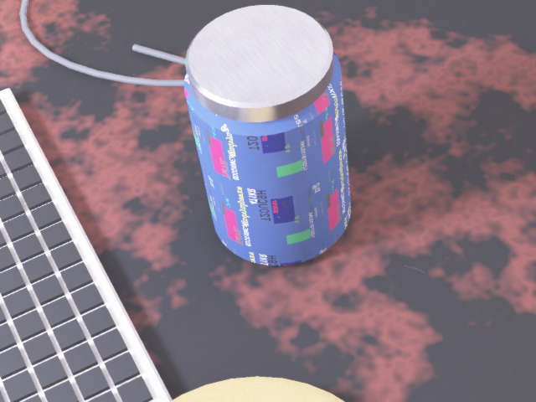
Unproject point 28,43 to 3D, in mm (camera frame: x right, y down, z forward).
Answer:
(-184, -121, 884)

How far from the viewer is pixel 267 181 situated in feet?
2.15

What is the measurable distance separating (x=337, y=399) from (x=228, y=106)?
17.1 centimetres

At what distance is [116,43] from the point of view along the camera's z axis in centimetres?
87.3

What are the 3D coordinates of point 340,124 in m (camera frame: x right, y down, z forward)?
(0.042, -0.044, 0.664)

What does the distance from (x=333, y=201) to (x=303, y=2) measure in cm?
24.0

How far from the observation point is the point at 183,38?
869 mm

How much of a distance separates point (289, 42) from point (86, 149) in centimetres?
22.1

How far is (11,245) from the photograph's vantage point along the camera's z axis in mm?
740

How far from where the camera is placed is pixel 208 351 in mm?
691

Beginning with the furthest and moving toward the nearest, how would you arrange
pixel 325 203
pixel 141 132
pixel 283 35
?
1. pixel 141 132
2. pixel 325 203
3. pixel 283 35

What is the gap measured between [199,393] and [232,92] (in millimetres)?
170

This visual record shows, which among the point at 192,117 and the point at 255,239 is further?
the point at 255,239

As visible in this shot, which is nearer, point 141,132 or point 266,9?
point 266,9

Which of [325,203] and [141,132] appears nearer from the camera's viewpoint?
[325,203]

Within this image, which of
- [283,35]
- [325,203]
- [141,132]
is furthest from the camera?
[141,132]

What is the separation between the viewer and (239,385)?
2.133ft

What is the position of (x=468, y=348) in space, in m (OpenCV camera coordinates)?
(0.117, 0.086, 0.673)

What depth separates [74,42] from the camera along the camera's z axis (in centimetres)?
88.0

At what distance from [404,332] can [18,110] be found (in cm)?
32.2

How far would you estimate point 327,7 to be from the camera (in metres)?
0.88

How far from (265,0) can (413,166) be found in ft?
0.67

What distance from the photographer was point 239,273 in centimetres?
72.5
